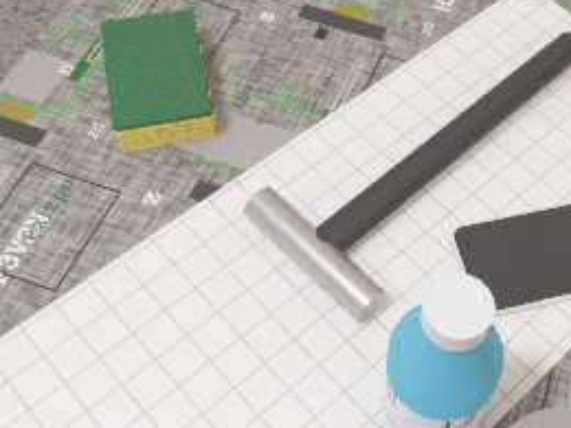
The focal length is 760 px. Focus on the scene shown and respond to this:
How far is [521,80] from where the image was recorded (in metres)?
0.555

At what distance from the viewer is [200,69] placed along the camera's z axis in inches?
22.60

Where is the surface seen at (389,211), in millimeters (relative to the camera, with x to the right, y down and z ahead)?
(72, -2, 514)

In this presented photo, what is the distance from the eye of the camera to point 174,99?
1.837 ft

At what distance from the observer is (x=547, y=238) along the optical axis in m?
0.500

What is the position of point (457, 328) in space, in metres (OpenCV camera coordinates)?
(0.070, 0.046, 0.300)

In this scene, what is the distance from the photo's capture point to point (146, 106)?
21.97 inches

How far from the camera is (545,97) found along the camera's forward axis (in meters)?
0.577

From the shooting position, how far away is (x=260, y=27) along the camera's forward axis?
0.636 metres

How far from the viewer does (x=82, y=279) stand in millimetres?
522

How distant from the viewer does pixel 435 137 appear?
53.3 cm
